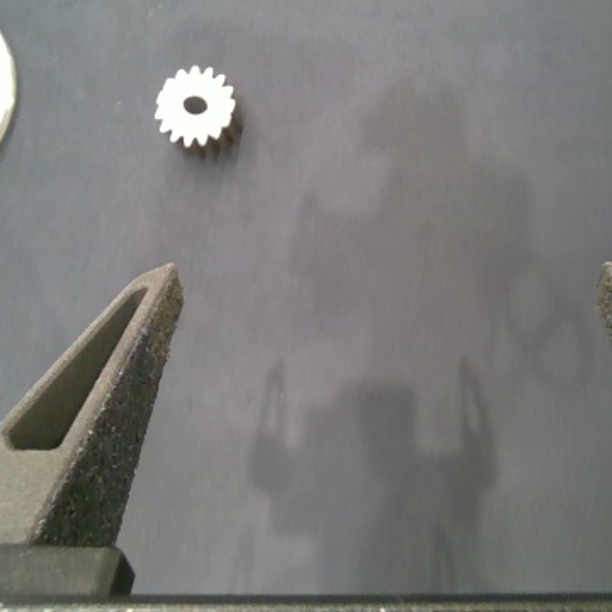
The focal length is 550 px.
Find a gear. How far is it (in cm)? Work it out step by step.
Pixel: (196, 102)
Opposite edges: (186, 72), (206, 153)
Apparent size = sqrt((206 - 186)**2 + (153 - 72)**2) = 83 px
Physical size ~ 4.5 cm
Depth = focal length * physical size / apparent size = 550 * 4.5 / 83 = 29.8 cm
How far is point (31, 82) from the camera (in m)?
0.327
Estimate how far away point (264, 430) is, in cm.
30.0
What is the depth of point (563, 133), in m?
0.314
